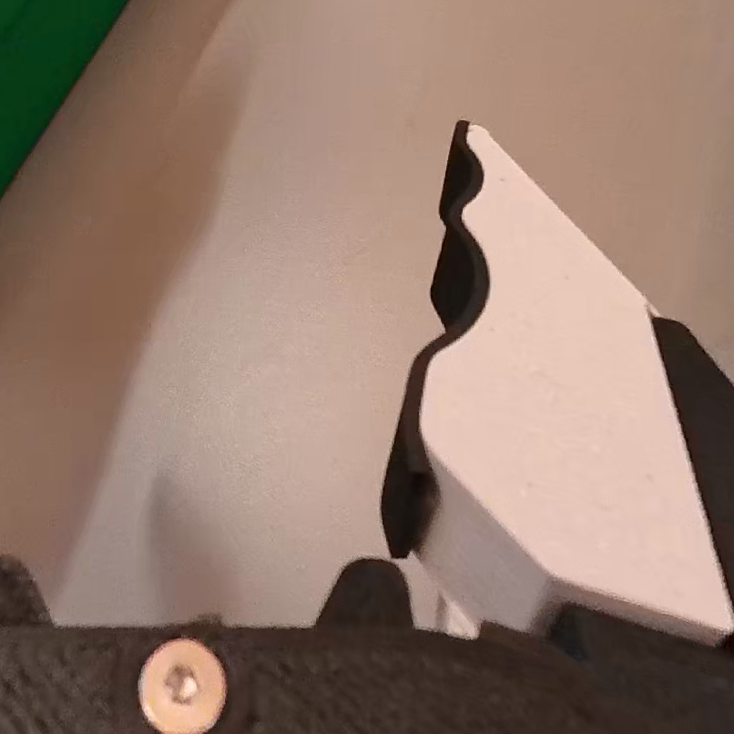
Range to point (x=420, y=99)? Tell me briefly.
About 25.3 cm.

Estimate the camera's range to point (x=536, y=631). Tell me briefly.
About 7.6 cm.

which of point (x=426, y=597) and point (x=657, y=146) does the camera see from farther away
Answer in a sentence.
Point (x=657, y=146) lies farther out.

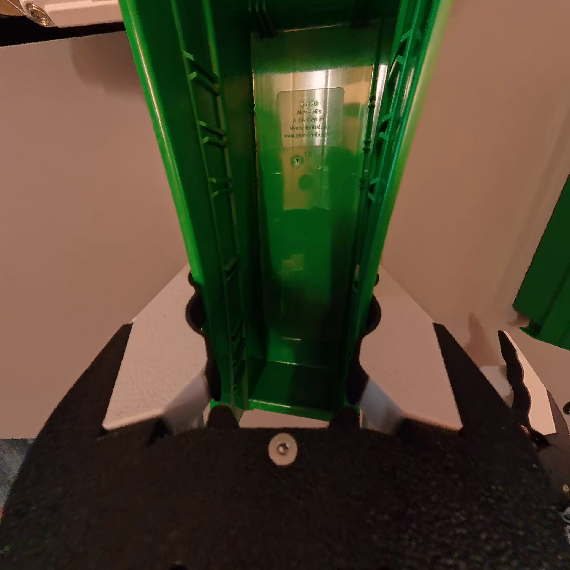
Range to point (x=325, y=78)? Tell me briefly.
About 14.0 cm.

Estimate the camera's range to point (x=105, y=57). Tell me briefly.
About 25.0 cm.

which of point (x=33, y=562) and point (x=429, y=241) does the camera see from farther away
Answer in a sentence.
Point (x=429, y=241) lies farther out.

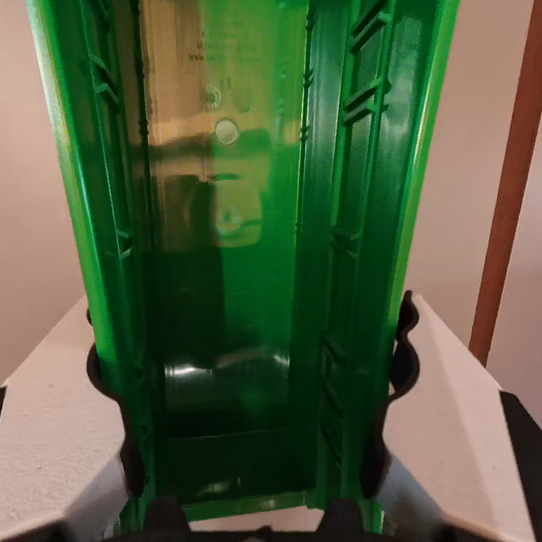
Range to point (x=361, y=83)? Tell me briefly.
About 13.1 cm.

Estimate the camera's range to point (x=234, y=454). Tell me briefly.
About 18.2 cm.

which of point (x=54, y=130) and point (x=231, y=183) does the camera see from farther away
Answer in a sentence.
Point (x=231, y=183) lies farther out.

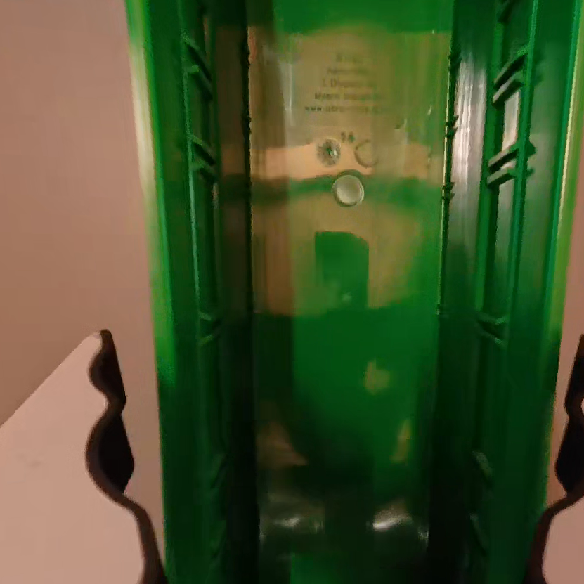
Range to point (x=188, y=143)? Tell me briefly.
About 15.9 cm.

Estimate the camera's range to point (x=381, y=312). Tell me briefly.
About 21.7 cm.

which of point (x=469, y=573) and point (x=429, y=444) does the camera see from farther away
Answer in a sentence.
Point (x=429, y=444) lies farther out.

